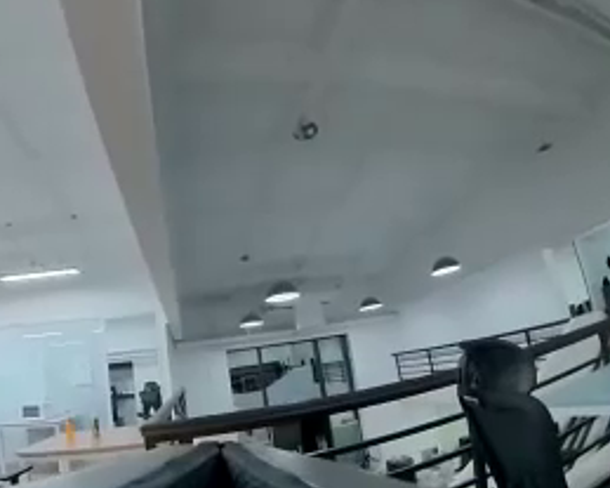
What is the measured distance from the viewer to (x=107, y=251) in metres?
5.357

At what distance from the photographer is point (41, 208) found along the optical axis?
12.920 ft

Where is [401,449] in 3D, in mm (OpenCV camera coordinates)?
(2539, 4939, 8077)

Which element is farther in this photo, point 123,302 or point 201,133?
point 123,302

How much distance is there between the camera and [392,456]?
8.038 meters

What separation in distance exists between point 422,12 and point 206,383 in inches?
237.26

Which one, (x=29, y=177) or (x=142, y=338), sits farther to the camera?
(x=142, y=338)

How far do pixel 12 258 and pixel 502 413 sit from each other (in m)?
6.464

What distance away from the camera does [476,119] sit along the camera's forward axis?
4.236 metres

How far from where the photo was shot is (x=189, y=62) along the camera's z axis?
2.641 meters

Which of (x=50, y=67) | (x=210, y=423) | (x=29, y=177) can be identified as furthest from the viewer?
(x=29, y=177)

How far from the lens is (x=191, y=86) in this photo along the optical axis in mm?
2868

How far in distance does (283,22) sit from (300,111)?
1087mm

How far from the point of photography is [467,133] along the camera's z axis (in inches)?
177.45

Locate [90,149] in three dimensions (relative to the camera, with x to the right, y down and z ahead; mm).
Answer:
(-2216, -1045, 3282)

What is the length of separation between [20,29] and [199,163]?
2301 millimetres

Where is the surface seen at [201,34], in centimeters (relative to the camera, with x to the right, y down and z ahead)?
(-71.9, -160.3, 242.8)

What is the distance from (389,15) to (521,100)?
7.658 ft

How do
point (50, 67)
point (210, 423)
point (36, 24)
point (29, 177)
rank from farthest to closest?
point (29, 177) > point (50, 67) > point (36, 24) > point (210, 423)

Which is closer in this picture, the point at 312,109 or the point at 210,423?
the point at 210,423

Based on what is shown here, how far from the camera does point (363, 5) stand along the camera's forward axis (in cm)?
254.0

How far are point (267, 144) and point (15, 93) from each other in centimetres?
257.1

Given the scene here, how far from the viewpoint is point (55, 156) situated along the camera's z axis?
316.5cm
